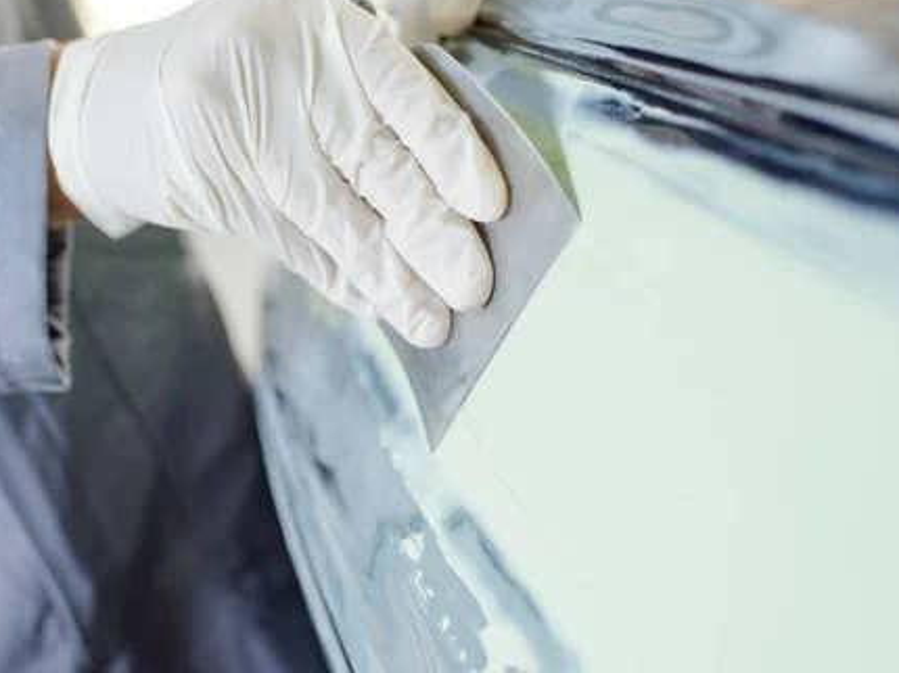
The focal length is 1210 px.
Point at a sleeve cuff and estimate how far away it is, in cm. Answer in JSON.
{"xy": [24, 230], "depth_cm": 49.8}
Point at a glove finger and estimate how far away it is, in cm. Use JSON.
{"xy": [404, 201], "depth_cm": 46.4}
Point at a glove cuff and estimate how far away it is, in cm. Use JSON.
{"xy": [76, 136], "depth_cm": 51.3}
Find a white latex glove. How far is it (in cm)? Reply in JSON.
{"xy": [287, 147], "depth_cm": 47.8}
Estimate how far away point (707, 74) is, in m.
0.34
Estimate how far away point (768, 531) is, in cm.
31.5
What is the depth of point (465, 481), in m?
0.41
